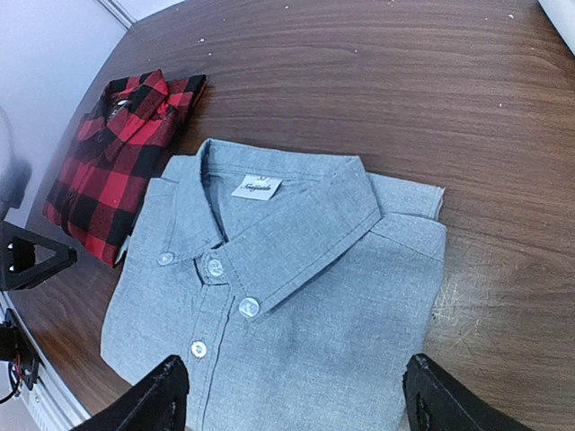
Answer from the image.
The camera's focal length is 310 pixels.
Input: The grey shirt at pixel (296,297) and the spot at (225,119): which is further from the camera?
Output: the spot at (225,119)
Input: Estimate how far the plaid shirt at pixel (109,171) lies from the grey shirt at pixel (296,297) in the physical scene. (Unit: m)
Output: about 0.270m
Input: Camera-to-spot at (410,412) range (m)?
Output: about 0.083m
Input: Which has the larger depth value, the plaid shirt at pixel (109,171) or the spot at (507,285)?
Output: the plaid shirt at pixel (109,171)
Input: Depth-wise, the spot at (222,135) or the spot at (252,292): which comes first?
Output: the spot at (252,292)
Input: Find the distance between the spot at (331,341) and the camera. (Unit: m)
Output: about 0.171m
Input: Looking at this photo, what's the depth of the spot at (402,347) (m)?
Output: about 0.155m
